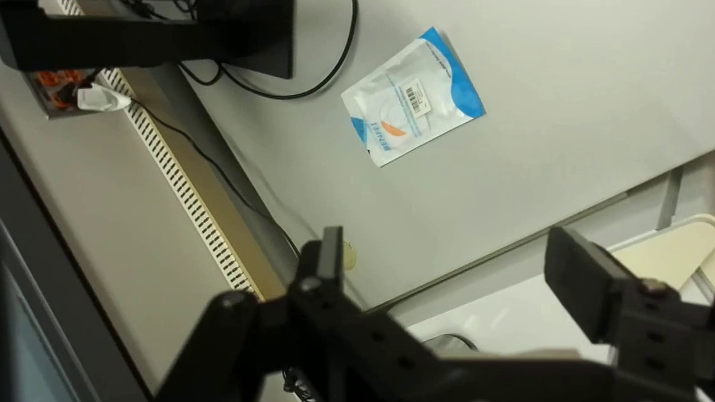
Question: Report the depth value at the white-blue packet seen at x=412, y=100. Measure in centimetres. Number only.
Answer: 68.1

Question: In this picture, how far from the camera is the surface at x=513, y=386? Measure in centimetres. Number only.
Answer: 8.9

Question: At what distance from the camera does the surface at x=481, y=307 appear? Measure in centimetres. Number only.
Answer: 54.4

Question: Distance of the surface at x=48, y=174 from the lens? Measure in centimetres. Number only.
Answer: 76.6

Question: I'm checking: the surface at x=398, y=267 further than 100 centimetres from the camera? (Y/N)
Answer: N

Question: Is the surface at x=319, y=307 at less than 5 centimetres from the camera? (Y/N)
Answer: N

